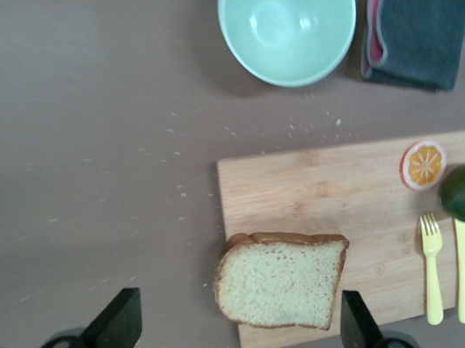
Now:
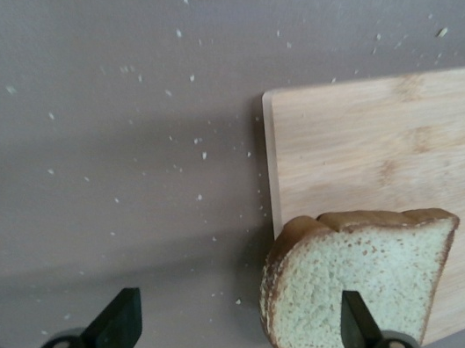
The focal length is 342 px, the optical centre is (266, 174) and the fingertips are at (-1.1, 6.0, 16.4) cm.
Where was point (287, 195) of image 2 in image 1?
[230, 220]
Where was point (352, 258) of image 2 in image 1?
[269, 261]
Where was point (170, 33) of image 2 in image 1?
[164, 131]
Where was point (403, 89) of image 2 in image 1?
[305, 158]
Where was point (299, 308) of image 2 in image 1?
[235, 289]
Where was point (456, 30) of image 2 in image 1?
[348, 121]
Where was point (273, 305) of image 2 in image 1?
[218, 285]
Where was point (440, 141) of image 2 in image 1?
[337, 190]
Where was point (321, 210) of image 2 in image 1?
[253, 230]
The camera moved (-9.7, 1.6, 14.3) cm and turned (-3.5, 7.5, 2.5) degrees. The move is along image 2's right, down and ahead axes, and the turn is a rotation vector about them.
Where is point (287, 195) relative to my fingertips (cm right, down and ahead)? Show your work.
In image 1: (230, 220)
Lens distortion: small
Without the rotation = (230, 220) rotated by (3.5, -7.5, -2.5) degrees = (186, 202)
Disparity in x = 186 - 287 = -101 px
Pixels from centre = 186 - 266 = -80 px
Depth = (focal length * move right - pixels from centre * move ahead) / disparity = (342 * (-9.7) - (-80) * 14.3) / (-101) = (-3317.4 - (-1144)) / (-101) = -2173.4 / (-101) = 21.5 cm
Right of the camera = (x - centre x) * depth / focal length = (287 - 266) * 21.5 / 342 = 1.3 cm
Down from the camera = (y - centre y) * depth / focal length = (195 - 174) * 21.5 / 342 = 1.3 cm
From the fingertips = (right, down, depth) - fingertips = (1.3, 1.3, 21.5) - (-1.1, 6.0, 16.4) = (2.4, -4.7, 5.1) cm
Would closing now pinch that exact spot? no
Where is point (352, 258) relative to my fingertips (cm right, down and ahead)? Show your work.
In image 1: (269, 261)
Lens distortion: small
Without the rotation = (269, 261) rotated by (3.5, -7.5, -2.5) degrees = (228, 240)
Disparity in x = 228 - 352 = -124 px
Pixels from centre = 228 - 266 = -38 px
Depth = (focal length * move right - pixels from centre * move ahead) / disparity = (342 * (-9.7) - (-38) * 14.3) / (-124) = (-3317.4 - (-543.4)) / (-124) = -2774 / (-124) = 22.4 cm
Right of the camera = (x - centre x) * depth / focal length = (352 - 266) * 22.4 / 342 = 5.6 cm
Down from the camera = (y - centre y) * depth / focal length = (258 - 174) * 22.4 / 342 = 5.5 cm
From the fingertips = (right, down, depth) - fingertips = (5.6, 5.5, 22.4) - (-1.1, 6.0, 16.4) = (6.7, -0.5, 6.0) cm
Would closing now pinch that exact spot? no
